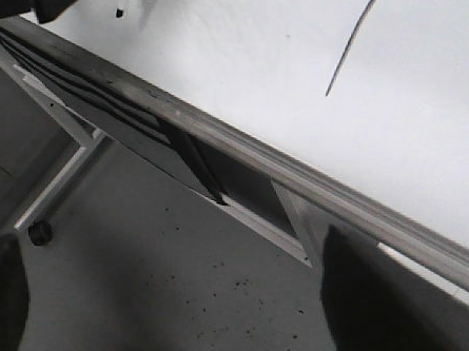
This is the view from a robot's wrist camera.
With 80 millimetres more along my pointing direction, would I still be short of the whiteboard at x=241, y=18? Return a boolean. True
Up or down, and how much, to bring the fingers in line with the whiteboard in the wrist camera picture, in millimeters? Looks like 25 millimetres up.
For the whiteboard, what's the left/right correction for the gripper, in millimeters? Looks like 44 millimetres to the right.
